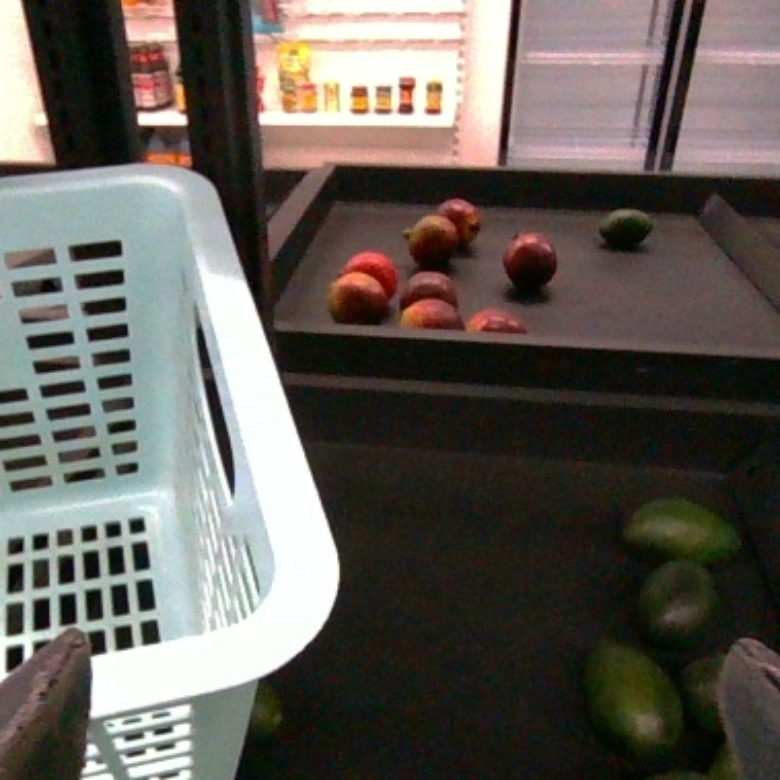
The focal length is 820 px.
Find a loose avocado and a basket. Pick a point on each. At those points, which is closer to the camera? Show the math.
Loose avocado: pixel (636, 698), depth ≈ 53.6 cm
Basket: pixel (256, 513), depth ≈ 24.3 cm
Depths: 24.3 < 53.6
Closer to the camera: basket
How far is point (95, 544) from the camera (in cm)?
47.1
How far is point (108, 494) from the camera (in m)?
0.487
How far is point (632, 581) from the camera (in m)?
0.683
